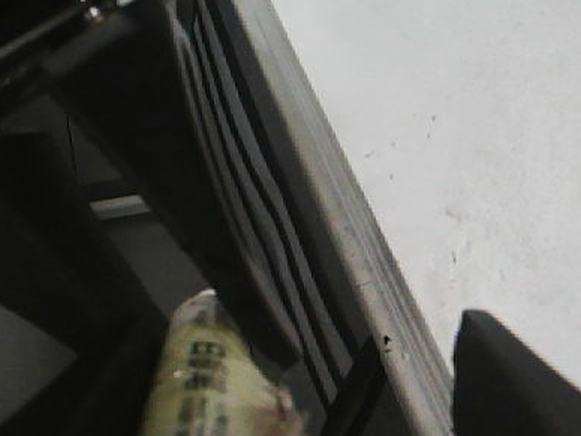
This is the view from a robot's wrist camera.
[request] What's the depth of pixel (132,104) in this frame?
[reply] 13.0 centimetres
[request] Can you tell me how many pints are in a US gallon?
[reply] There are 8 US pints in a US gallon.
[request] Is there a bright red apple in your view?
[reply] No, there is no red apple in view.
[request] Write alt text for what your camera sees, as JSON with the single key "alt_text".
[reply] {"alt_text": "Tilted close-up of a scuffed pale surface with a grey metallic edge, next to dark parts and a blurry yellowish object with lettering."}
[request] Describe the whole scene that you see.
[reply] A pale, scuffed surface fills the right side, bordered by a grey metallic edge that runs diagonally through the view. To the left are dark, shadowy parts and wavy grey strips. A blurry yellowish object with dark lettering sits near the bottom.
